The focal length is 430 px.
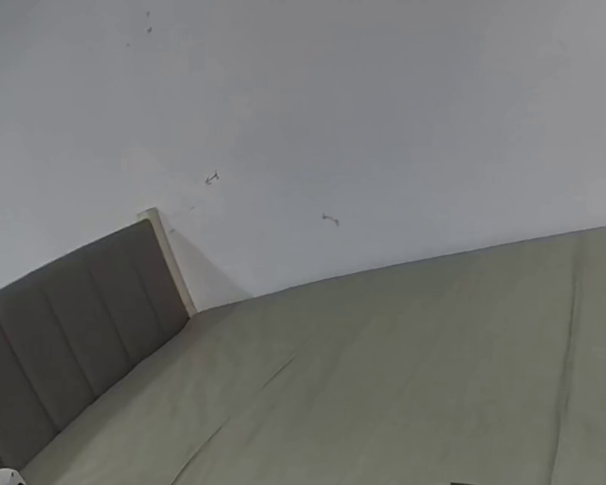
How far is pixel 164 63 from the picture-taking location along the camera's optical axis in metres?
1.295

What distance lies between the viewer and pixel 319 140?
1.167 metres

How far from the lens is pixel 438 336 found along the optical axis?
2.147 feet

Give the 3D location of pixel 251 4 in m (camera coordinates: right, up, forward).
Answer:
(-0.193, 0.681, 1.142)

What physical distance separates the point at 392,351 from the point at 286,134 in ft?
2.441

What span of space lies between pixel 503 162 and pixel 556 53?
321mm

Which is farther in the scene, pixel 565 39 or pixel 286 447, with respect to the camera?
pixel 565 39

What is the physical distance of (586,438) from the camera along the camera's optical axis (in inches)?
12.45

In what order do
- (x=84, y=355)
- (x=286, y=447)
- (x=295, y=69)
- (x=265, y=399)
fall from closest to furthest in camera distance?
(x=286, y=447)
(x=265, y=399)
(x=84, y=355)
(x=295, y=69)

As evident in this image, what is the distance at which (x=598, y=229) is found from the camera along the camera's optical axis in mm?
883

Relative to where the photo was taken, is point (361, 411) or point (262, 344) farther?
point (262, 344)

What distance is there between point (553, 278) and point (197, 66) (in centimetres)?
114.7

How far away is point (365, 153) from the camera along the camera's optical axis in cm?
112.6

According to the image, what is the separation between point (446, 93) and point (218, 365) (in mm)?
840

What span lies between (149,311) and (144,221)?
11.53 inches

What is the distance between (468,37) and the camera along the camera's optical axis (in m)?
0.946

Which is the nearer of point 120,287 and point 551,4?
point 551,4

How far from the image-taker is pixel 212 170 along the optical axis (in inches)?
52.01

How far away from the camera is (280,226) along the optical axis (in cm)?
127.9

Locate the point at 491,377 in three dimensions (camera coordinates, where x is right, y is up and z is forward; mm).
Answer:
(238, -173, 487)

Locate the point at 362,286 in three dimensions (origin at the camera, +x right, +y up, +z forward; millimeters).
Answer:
(148, -109, 1060)

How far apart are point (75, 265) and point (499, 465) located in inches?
43.94

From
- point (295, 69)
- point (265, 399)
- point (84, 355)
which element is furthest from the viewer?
point (295, 69)
